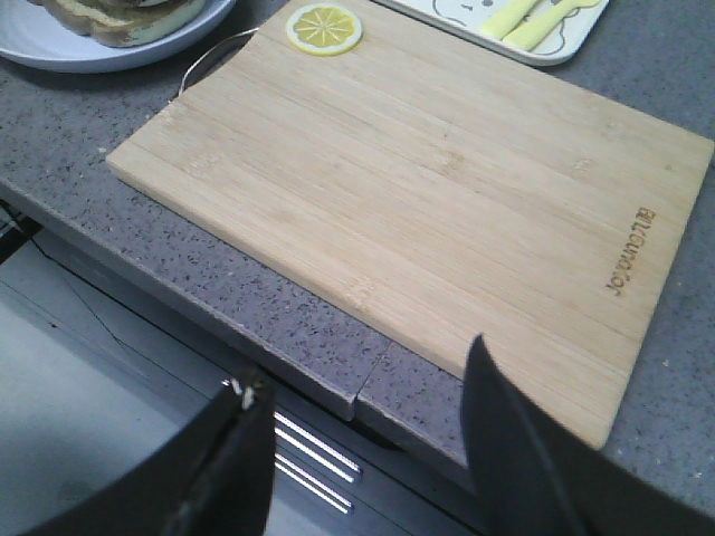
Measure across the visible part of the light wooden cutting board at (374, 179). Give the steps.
Physical size ≈ 32.8 cm
Edges: (177, 99), (658, 295)
Size in pixels = sqrt((658 - 177)^2 + (295 - 99)^2) = 519 px
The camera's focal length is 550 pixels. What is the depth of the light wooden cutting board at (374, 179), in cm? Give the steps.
Depth = focal length * physical size / size in pixels = 550 * 32.8 / 519 = 34.8 cm
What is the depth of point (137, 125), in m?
0.389
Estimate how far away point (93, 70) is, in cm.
39.9
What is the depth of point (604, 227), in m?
0.336
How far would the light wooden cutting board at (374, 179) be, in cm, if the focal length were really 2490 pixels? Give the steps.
Depth = focal length * physical size / size in pixels = 2490 * 32.8 / 519 = 157.4 cm
